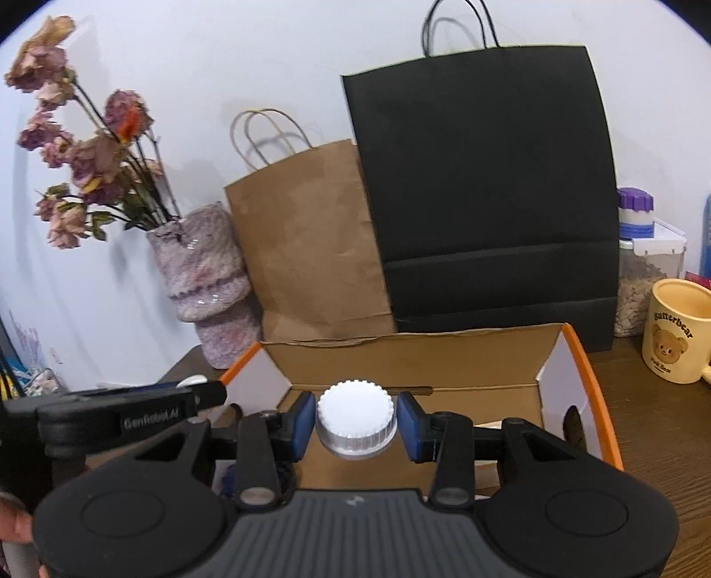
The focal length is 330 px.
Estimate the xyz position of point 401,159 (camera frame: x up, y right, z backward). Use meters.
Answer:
(0.150, 0.042, -0.281)

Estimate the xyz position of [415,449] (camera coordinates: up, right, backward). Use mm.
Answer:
(-39, 18, -93)

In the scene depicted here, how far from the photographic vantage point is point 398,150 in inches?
10.92

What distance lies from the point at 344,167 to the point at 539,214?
0.716 feet

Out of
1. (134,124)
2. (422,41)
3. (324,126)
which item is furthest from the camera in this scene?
(324,126)

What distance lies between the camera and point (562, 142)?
0.730 feet

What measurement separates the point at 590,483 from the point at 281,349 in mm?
344

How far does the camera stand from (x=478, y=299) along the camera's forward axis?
0.32m

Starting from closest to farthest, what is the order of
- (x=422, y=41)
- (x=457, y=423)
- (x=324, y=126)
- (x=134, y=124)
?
1. (x=457, y=423)
2. (x=134, y=124)
3. (x=422, y=41)
4. (x=324, y=126)

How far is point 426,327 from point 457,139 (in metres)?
0.20

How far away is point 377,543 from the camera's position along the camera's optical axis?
44mm

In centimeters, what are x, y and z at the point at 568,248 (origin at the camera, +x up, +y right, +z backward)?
(7.0, 20.5, -26.8)

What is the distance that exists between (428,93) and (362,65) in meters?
0.15

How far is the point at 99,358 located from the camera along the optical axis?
85.7 centimetres

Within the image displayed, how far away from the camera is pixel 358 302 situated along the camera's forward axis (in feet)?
1.32

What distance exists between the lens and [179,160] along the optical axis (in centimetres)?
45.1

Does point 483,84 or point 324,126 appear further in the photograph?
point 324,126

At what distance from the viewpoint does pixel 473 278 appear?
0.31 m

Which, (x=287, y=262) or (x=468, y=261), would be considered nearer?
(x=468, y=261)

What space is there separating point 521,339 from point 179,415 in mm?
272

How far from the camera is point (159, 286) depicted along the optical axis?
23.78 inches

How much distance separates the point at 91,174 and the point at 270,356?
1.057 feet

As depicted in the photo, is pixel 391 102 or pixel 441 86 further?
pixel 391 102
